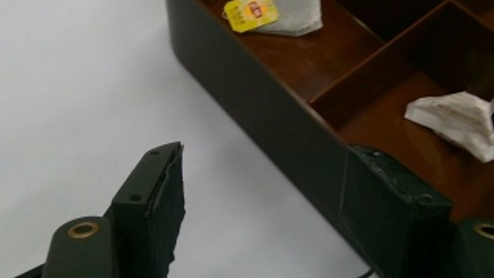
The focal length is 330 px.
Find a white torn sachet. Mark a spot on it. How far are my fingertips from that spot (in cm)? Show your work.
Where the fingertips would meet: at (265, 169), depth ≈ 11.2 cm
White torn sachet: at (454, 114), depth ≈ 18.6 cm
Ahead = object depth − fingertip depth = 18.6 − 11.2 = 7.4 cm
Right of the fingertips ≈ 11.5 cm
Down from the fingertips ≈ -2.7 cm
Distance = √(ahead² + right² + down²) = √(7.4² + 11.5² + (-2.7)²) = 13.9 cm
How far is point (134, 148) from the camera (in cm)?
18.5
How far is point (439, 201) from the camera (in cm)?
6.8
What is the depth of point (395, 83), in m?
0.215
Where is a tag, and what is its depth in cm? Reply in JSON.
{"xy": [252, 11], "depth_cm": 22.1}
